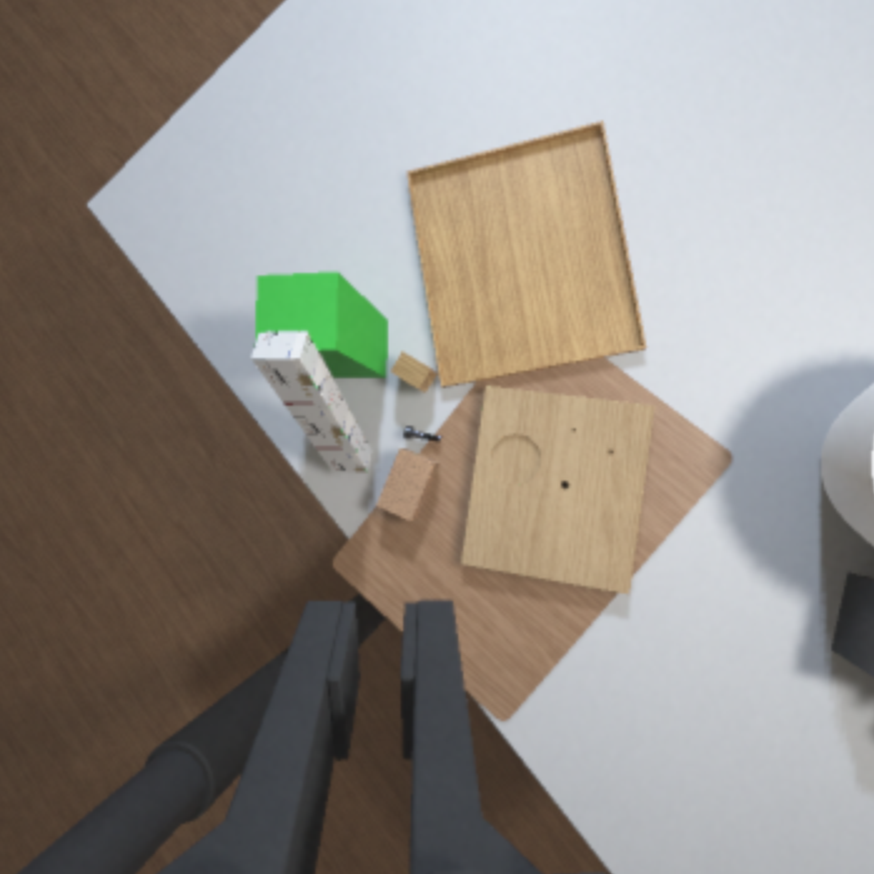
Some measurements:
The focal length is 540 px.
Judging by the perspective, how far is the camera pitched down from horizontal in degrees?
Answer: 79
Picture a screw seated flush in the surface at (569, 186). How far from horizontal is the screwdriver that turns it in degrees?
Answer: 90
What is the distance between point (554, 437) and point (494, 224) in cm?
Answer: 24.0
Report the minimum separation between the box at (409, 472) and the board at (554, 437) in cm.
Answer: 3.9
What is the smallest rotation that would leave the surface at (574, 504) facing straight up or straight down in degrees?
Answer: 0
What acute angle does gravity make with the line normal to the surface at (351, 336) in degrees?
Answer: 90
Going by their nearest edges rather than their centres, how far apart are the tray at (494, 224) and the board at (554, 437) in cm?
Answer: 0.9
